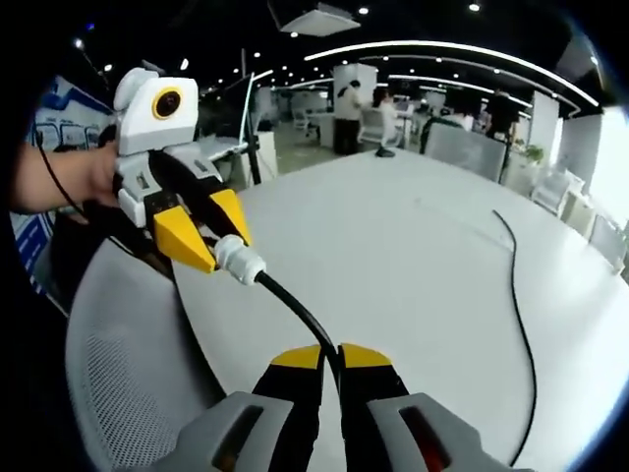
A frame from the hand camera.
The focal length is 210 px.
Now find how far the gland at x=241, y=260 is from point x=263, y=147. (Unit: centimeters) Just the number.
201.2
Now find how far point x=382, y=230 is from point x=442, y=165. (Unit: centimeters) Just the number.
71.9
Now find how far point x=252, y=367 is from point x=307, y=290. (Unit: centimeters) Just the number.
14.2
